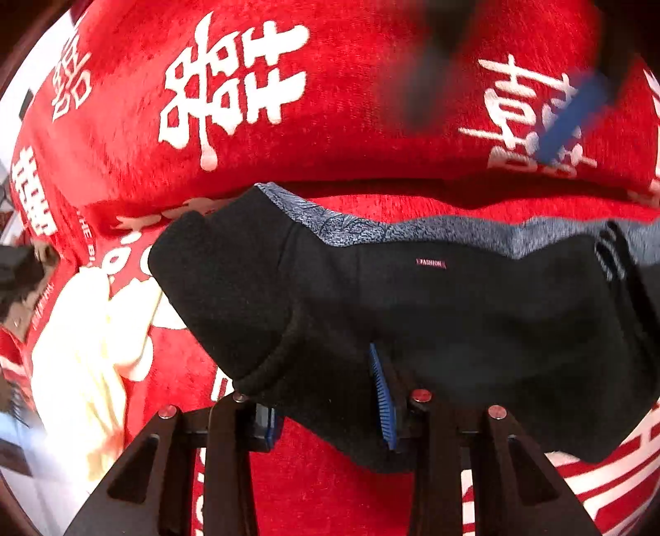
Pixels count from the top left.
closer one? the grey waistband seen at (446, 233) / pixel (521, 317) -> pixel (521, 317)
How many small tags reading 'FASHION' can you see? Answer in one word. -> One
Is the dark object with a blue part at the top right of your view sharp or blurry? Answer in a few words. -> Blurry and out of focus
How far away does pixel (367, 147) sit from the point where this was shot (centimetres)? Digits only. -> 23.2
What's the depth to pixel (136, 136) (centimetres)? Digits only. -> 24.1
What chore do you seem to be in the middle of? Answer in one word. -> Folding
